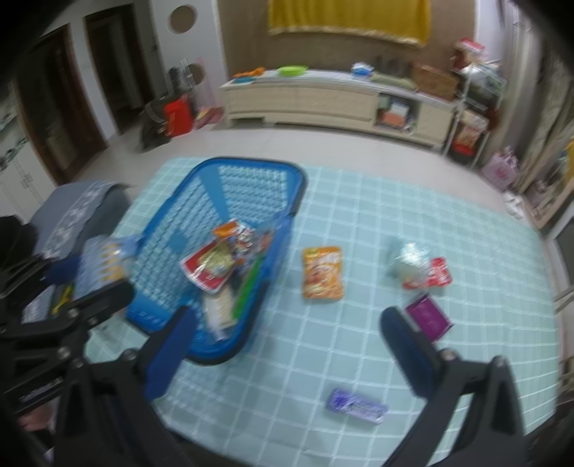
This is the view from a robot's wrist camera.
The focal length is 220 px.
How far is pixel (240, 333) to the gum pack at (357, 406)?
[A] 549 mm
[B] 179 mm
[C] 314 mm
B
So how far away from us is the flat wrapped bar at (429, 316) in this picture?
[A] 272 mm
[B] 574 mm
A
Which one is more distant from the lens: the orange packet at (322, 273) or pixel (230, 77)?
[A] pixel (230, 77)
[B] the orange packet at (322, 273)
A
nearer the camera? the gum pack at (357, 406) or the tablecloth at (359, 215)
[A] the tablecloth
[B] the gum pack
B
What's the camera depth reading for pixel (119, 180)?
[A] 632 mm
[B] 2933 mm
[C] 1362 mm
C
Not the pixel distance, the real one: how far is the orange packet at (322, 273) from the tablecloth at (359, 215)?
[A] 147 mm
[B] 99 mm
A
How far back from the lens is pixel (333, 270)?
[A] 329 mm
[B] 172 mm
A
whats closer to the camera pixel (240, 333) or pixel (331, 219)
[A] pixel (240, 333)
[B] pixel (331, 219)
A
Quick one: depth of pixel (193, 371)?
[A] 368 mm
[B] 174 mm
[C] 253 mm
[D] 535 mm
C
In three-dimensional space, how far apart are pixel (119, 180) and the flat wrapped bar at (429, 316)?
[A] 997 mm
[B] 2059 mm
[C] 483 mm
B
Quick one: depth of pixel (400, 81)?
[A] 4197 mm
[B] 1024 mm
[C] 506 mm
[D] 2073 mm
B
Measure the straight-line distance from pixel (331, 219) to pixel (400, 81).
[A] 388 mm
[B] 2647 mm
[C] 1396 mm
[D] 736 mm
C
